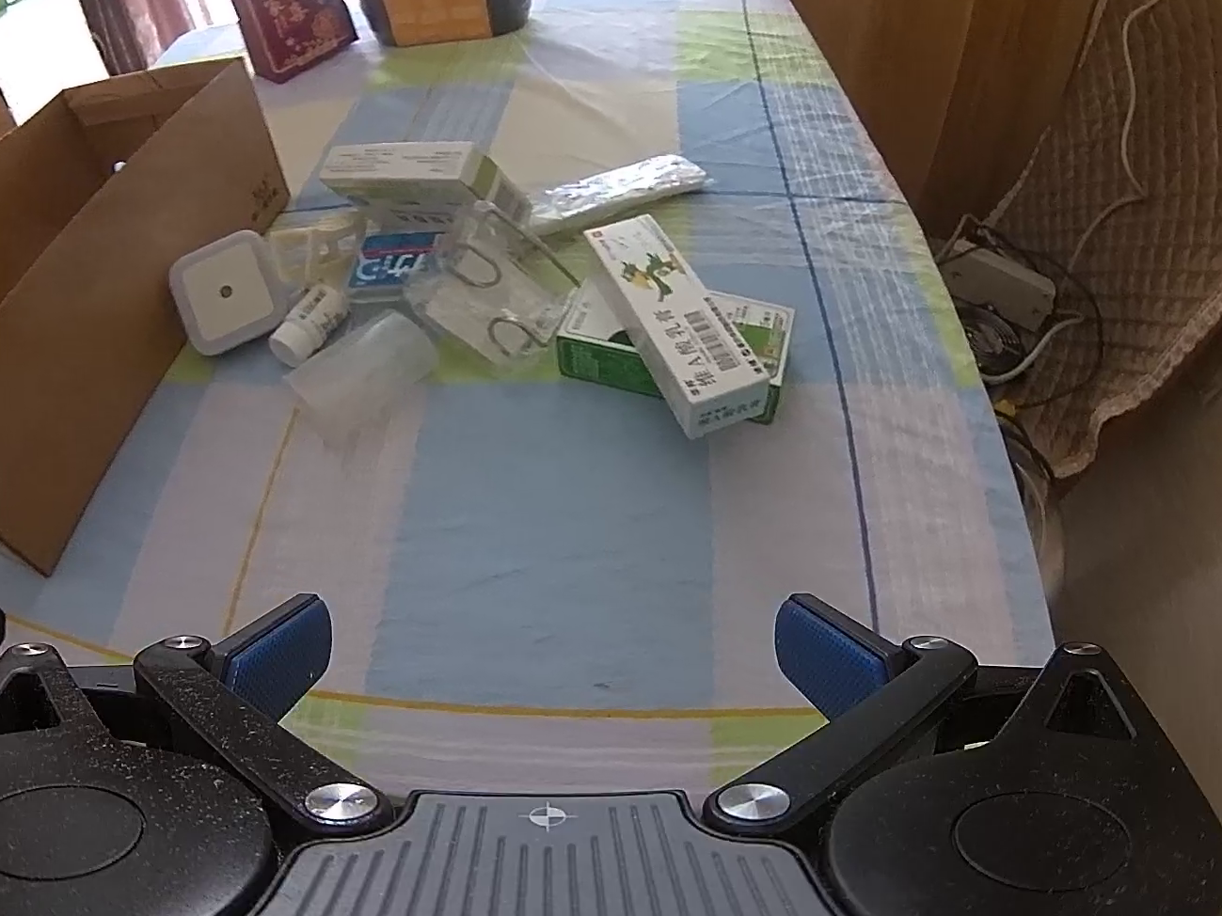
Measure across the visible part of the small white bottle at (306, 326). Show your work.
True size ≈ 5.4 cm
Edges: (279, 360), (339, 289)
Size in pixels = sqrt((339 - 279)^2 + (360 - 289)^2) = 93 px
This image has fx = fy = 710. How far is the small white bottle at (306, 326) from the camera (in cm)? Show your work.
Distance = focal length * true size / size in pixels = 710 * 5.4 / 93 = 41.2 cm
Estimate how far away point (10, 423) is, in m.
0.28
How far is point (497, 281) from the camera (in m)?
0.37
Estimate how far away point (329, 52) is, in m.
0.64
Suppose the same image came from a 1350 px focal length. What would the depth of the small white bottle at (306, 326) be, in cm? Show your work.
Distance = focal length * true size / size in pixels = 1350 * 5.4 / 93 = 78.4 cm
